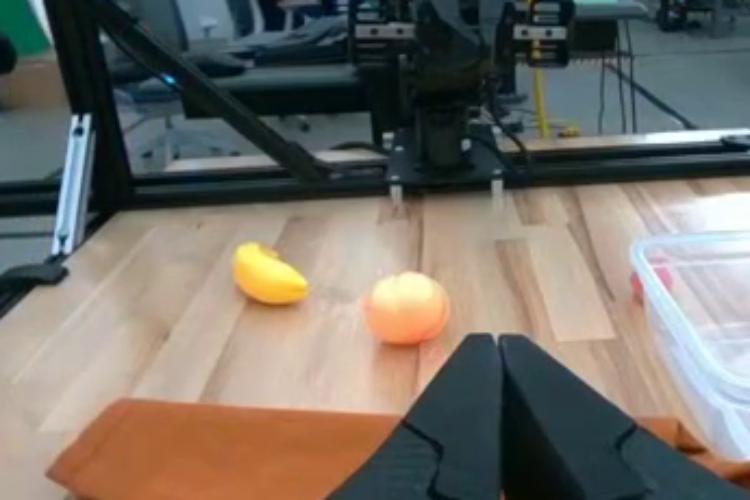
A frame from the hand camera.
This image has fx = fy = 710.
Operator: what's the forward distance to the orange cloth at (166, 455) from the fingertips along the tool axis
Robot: 21.5 cm
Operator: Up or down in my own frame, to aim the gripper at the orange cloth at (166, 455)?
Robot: Down
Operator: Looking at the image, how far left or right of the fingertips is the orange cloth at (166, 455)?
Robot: Left 15.6 cm
